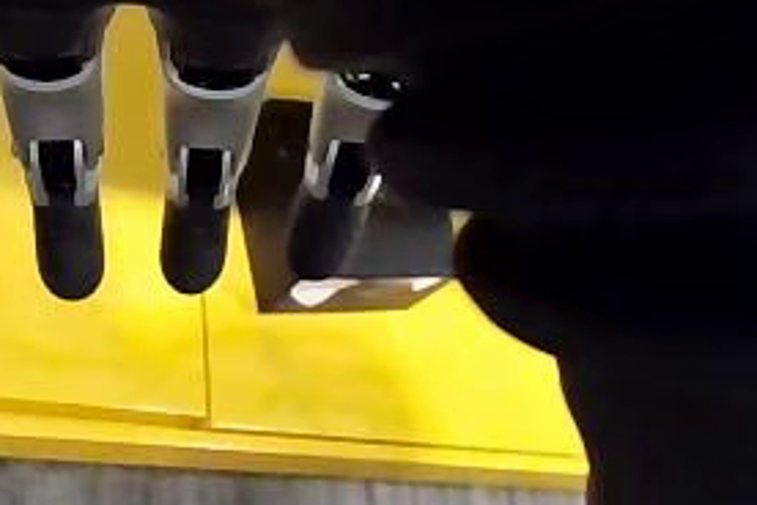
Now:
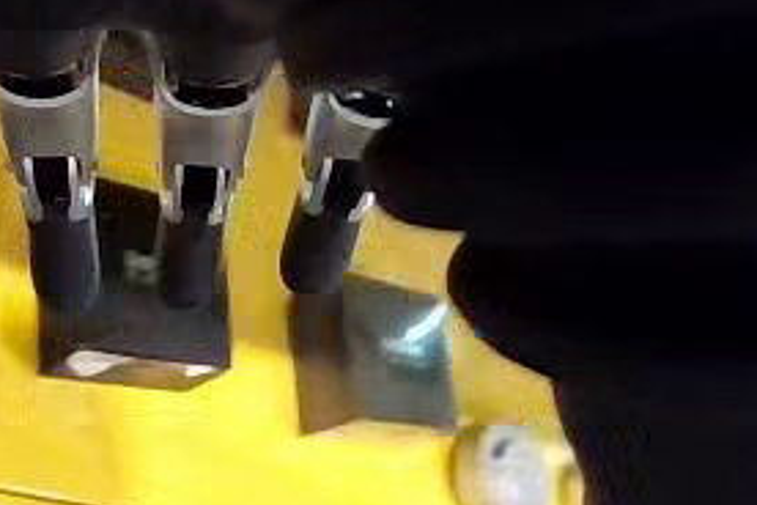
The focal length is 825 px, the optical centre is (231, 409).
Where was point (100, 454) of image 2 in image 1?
[329, 383]
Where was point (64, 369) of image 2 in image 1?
[287, 302]
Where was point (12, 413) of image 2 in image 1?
[238, 353]
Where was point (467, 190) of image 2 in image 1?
on the gripper
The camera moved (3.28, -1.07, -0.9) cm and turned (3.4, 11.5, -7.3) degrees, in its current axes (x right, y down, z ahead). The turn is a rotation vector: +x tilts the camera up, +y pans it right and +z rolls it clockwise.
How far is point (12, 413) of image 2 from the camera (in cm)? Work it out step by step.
Same point in image 1: (238, 353)
Lens distortion: small
With the camera's turn undone = (238, 353) rotated by (-3.4, -11.5, 7.3) degrees = (75, 392)
Disparity in x = 75 - 12 = 63 px
Pixels from centre = 75 - 231 = -156 px
Depth = (focal length × move right - pixels from centre × move ahead) / disparity = (825 × 3.28 - (-156) × (-0.9)) / 63 = (2706 - 140.4) / 63 = 2565.6 / 63 = 40.7 cm
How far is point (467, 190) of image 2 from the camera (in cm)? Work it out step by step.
Same point in image 1: it moves with the camera, so can't triangulate
Depth ≈ 6.1 cm
